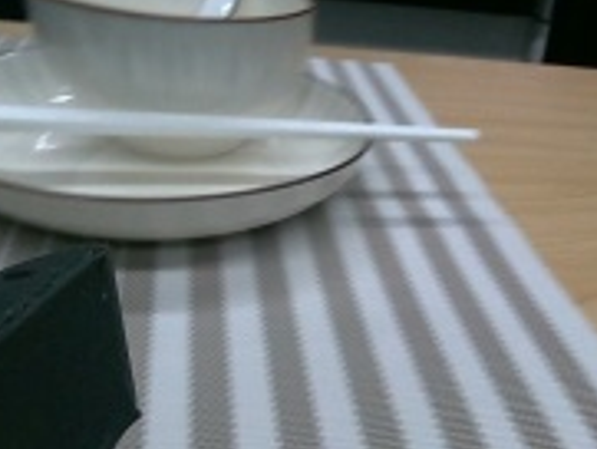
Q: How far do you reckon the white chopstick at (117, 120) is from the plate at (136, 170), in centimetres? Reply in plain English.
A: The straight-line distance between the white chopstick at (117, 120) and the plate at (136, 170) is 4.0 cm.
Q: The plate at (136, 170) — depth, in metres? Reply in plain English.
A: In this image, the depth of the plate at (136, 170) is roughly 0.325 m.
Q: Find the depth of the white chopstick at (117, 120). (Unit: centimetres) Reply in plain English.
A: Along the camera's viewing axis, the white chopstick at (117, 120) is 28.9 cm out.
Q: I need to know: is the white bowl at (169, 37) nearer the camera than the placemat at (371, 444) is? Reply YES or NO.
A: NO.
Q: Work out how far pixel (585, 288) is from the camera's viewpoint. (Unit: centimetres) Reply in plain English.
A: Pixel (585, 288) lies at roughly 26.6 cm from the camera.
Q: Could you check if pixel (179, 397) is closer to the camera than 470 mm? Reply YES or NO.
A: YES.
